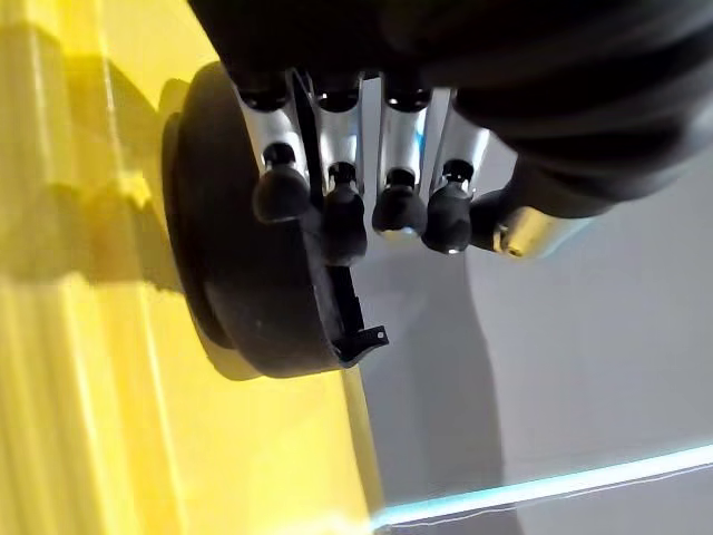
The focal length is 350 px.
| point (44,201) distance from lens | 8.4 cm |
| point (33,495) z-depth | 7.8 cm |
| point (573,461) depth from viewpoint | 68.6 cm |
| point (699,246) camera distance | 66.3 cm |
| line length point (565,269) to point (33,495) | 76.6 cm |
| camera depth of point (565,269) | 68.0 cm |
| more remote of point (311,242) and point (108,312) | point (311,242) |
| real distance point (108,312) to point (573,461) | 83.2 cm |
